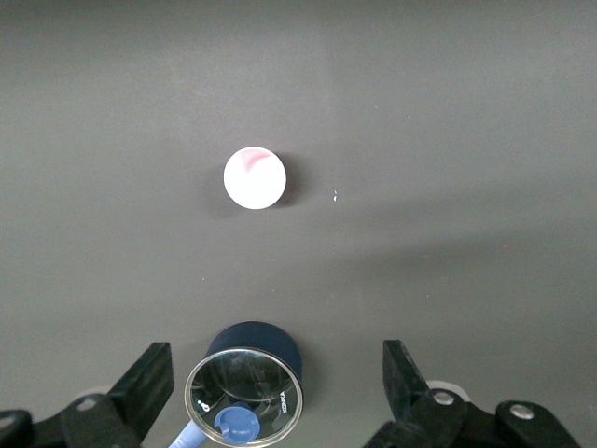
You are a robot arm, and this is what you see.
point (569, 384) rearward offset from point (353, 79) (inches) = 4
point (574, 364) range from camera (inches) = 23
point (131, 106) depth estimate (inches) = 20
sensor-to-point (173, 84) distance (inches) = 19
